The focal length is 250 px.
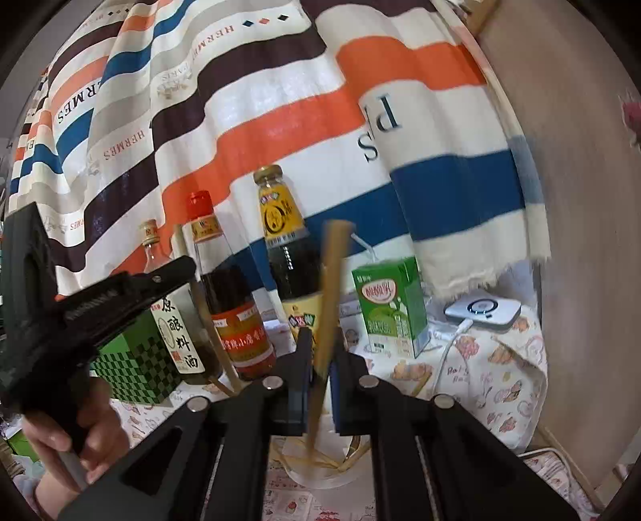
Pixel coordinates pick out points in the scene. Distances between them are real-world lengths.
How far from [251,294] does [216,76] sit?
11.89 inches

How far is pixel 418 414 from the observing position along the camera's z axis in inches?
2.65

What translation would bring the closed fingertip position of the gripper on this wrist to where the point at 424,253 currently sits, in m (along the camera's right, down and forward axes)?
(0.087, -0.051, 0.062)

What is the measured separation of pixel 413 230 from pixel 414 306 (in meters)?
0.085

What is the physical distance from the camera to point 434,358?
0.771 ft

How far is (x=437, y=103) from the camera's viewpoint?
0.170 meters

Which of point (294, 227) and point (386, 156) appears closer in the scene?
point (386, 156)

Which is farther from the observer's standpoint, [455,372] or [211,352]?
[211,352]

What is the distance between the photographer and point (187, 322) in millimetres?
299

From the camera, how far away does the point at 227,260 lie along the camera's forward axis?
0.943 ft

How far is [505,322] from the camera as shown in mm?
205

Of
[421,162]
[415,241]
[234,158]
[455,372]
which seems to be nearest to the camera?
[421,162]

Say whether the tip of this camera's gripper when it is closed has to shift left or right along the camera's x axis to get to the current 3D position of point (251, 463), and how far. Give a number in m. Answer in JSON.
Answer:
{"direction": "left", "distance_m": 0.018}

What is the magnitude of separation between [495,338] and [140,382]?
0.467m

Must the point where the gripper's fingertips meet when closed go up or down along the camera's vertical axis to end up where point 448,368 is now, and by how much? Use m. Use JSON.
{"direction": "down", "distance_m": 0.073}

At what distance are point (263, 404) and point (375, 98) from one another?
0.224 meters

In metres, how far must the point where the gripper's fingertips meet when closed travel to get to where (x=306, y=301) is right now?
0.122

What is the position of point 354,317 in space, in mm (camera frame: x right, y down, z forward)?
(53, 68, 355)

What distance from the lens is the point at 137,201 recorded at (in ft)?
1.076

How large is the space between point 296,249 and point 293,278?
3.0 centimetres

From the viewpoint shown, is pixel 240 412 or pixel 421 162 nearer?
pixel 240 412

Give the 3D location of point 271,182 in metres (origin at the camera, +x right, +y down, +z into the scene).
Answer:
(-0.051, -0.094, 0.247)

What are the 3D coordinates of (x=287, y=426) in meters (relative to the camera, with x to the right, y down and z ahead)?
(-0.010, 0.049, 0.066)

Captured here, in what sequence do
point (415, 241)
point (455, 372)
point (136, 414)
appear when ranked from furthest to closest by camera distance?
point (136, 414) > point (455, 372) > point (415, 241)

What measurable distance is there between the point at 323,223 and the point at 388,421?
245 millimetres

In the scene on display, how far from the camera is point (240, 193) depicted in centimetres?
27.2

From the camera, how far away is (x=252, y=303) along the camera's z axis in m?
0.302
